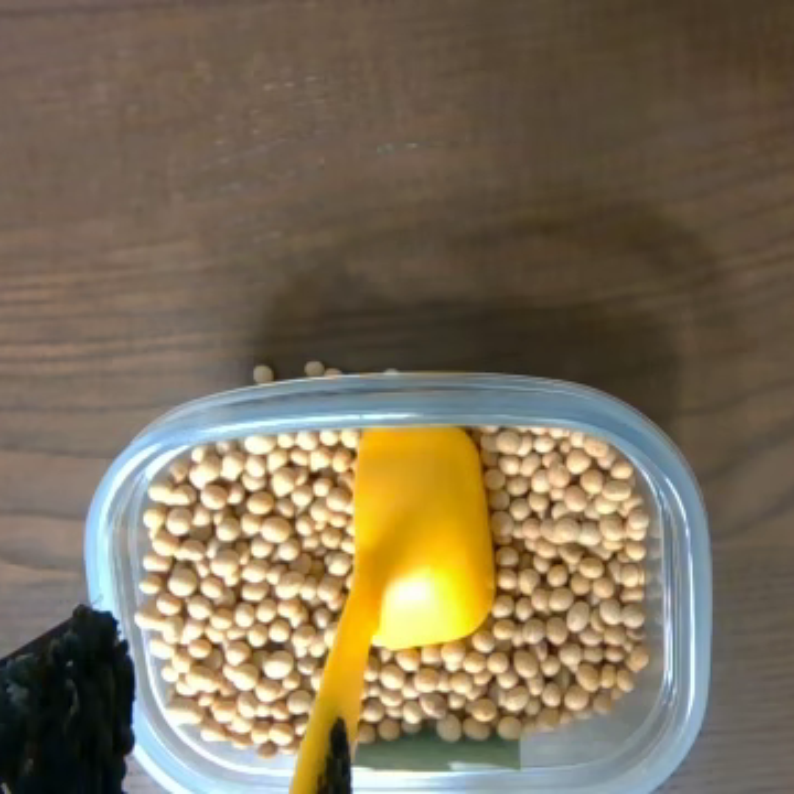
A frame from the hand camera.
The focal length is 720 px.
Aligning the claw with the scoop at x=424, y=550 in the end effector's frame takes 0.9 centimeters left and 4.0 centimeters down.
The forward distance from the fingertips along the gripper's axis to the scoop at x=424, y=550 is 7.6 centimeters.
